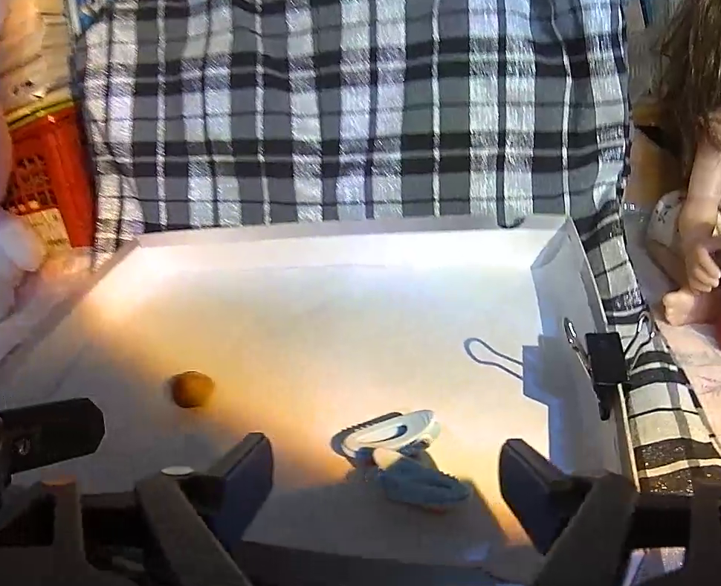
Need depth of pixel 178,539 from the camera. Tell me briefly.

In camera coordinates, pixel 178,539 has a depth of 0.069 metres.

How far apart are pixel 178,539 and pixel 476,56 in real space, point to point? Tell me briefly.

The distance from pixel 178,539 to pixel 476,56 is 0.321 metres.

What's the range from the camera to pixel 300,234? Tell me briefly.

Relative to the camera, pixel 300,234 sits at a depth of 0.353 metres.

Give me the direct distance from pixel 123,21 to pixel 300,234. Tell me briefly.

From pixel 123,21 to pixel 300,234 it is 0.219 metres.

